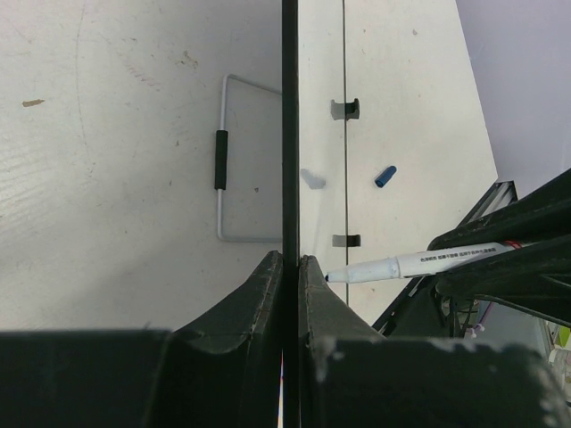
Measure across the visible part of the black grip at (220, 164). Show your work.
Real size ≈ 5.2 cm
Opposite edges: (219, 188), (222, 130)
Apparent size = √((222 - 219)² + (188 - 130)²) = 58 px
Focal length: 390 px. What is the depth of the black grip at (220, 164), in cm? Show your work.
Distance = focal length · real size / apparent size = 390 · 5.2 / 58 = 35.0 cm
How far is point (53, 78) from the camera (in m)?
0.259
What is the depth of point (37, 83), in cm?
25.3
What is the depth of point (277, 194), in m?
0.388
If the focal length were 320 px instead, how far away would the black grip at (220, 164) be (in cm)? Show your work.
Distance = focal length · real size / apparent size = 320 · 5.2 / 58 = 28.7 cm
